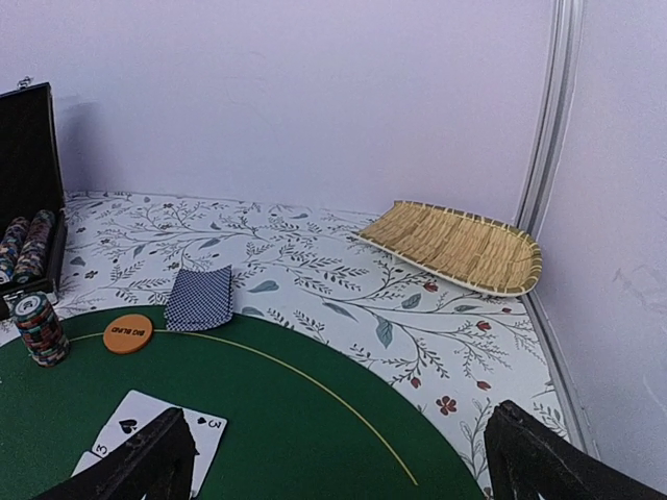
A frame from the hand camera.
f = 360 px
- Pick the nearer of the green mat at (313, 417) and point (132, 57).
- the green mat at (313, 417)
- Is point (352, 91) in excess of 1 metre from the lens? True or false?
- false
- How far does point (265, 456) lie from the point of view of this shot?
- approx. 19.6 centimetres
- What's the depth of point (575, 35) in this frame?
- approx. 31.4 centimetres
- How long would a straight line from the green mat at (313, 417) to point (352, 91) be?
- approx. 38.3 centimetres
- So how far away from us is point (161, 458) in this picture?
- approx. 7.5 centimetres
